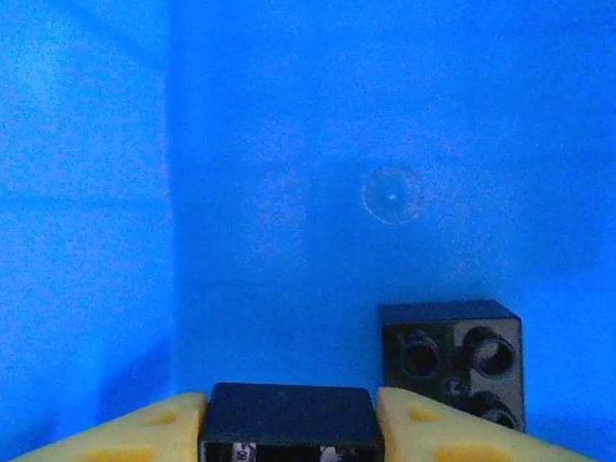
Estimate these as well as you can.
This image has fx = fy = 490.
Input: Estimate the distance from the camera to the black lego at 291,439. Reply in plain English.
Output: Somewhere near 8.0 centimeters.
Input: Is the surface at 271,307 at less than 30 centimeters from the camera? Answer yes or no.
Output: yes
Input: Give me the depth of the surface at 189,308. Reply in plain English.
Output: Around 14.0 centimeters.
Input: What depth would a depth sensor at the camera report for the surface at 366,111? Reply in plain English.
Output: Estimated at 13.2 centimeters.
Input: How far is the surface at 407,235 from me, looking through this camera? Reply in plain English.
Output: It's about 13.3 centimeters away.
